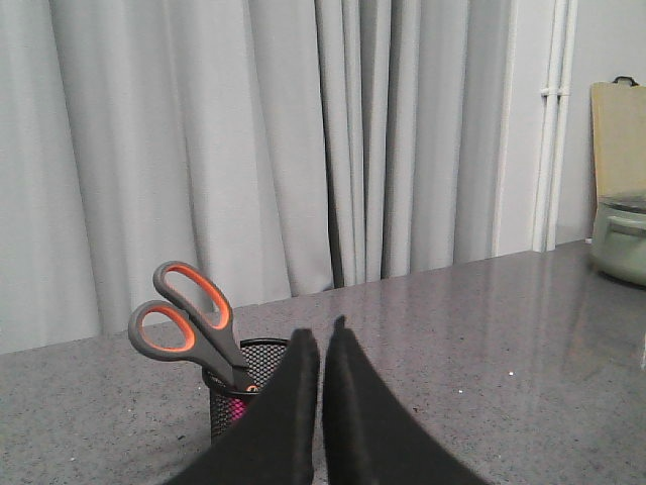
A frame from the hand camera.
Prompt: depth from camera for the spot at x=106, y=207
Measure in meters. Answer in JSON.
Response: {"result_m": 0.647}

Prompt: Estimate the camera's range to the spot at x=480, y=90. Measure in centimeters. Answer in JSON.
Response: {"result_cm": 97.3}

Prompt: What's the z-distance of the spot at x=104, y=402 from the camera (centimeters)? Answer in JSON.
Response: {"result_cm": 50.0}

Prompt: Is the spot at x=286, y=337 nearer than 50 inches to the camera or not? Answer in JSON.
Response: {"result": true}

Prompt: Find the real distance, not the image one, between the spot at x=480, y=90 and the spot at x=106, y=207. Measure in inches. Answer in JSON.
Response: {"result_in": 28.0}

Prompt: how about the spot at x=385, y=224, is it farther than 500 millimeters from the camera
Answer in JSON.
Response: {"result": true}

